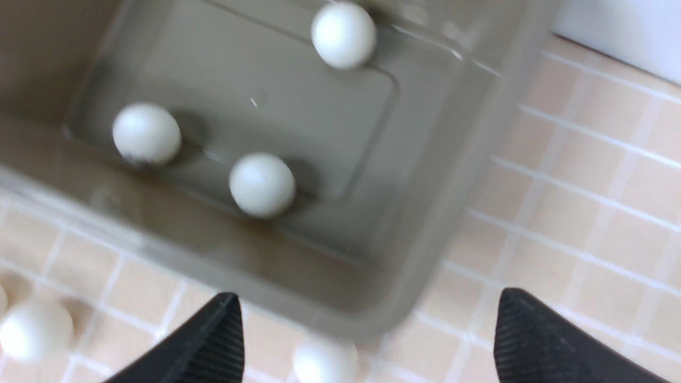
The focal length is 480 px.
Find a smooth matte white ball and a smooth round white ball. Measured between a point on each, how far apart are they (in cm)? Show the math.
Smooth matte white ball: at (261, 177), depth ~ 29.1 cm
Smooth round white ball: at (343, 27), depth ~ 29.5 cm
Difference across the image ~ 10.4 cm
Depth difference = 29.5 - 29.1 = 0.4 cm
Straight-line distance = sqrt(difference across the image**2 + depth difference**2) = sqrt(10.4**2 + 0.4**2) = 10.4 cm
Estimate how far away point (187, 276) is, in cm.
23.6
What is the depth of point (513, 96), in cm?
23.0
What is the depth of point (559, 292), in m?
0.313
